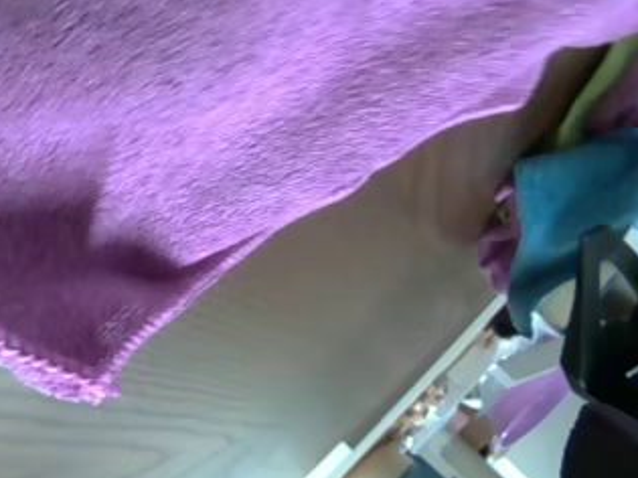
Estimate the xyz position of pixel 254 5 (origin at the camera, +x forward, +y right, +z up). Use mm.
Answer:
(136, -14, 50)

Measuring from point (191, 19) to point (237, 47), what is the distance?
0.61 inches

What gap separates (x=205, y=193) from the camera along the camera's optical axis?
0.17 meters

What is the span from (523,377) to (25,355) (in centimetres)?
134.9

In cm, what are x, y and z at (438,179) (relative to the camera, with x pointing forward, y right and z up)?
(36.4, 6.4, 3.3)

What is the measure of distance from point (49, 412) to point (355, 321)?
279 millimetres

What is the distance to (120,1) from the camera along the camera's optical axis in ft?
0.37

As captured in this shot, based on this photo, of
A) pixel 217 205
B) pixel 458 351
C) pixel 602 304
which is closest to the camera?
pixel 217 205

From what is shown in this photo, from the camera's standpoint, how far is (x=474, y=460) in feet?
5.93

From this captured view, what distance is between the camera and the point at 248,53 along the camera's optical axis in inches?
5.64

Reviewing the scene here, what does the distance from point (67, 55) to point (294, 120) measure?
0.07 m

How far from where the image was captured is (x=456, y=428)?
71.33 inches

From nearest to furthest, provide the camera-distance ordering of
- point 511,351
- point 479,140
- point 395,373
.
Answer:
point 479,140 < point 395,373 < point 511,351

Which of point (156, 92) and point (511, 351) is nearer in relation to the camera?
point (156, 92)

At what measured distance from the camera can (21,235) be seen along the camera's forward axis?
0.13 metres

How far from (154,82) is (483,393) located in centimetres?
172.5

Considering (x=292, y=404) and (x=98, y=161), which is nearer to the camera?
(x=98, y=161)

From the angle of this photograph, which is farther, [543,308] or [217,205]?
[543,308]

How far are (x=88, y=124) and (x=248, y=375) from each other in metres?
0.26

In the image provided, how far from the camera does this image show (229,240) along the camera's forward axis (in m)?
0.18

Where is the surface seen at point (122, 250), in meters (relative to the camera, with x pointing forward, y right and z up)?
(0.154, -0.047, -0.003)

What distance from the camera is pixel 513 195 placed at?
505 millimetres

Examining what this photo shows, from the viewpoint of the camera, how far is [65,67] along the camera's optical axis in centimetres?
11.1
